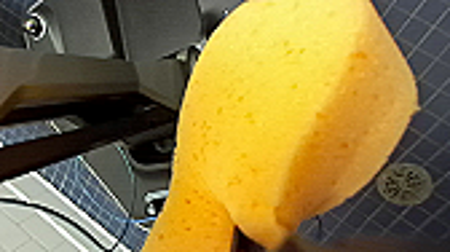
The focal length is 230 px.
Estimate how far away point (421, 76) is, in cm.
56.3
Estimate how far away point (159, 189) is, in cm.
45.9
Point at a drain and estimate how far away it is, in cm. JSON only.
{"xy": [403, 183], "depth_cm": 64.1}
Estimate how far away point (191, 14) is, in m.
0.424
